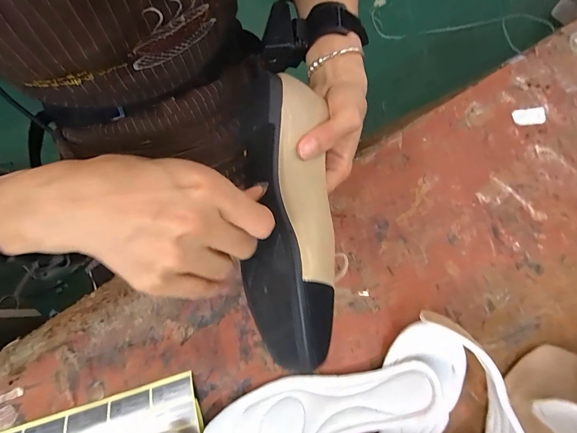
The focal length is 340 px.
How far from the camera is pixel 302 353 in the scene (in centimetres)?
21.2

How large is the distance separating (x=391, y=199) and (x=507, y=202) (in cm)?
13.7

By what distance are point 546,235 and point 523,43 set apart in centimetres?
130.5

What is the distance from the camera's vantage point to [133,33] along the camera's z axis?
0.805 ft

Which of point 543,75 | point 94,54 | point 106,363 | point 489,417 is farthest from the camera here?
point 543,75

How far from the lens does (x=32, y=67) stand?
0.246 metres

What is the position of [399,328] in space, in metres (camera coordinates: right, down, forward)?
(0.118, 0.118, 0.355)

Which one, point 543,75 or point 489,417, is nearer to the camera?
point 489,417

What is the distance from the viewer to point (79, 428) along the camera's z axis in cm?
33.0

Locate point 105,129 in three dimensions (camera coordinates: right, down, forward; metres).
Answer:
(-0.204, -0.097, 0.378)

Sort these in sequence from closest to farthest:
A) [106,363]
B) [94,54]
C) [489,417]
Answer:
[94,54]
[489,417]
[106,363]

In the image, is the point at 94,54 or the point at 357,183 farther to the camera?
the point at 357,183

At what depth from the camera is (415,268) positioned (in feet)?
1.227

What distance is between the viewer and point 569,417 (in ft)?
0.936

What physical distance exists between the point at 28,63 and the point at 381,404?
397mm

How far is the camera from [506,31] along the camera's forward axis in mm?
1299

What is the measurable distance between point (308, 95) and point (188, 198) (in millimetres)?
152

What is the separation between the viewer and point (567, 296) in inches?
14.24

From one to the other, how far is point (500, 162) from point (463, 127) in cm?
6.0

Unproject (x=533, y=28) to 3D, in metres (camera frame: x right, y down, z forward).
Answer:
(0.952, -0.728, 1.298)

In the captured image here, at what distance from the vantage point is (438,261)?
374 millimetres

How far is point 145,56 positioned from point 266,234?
0.210 m

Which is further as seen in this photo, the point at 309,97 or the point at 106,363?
the point at 106,363
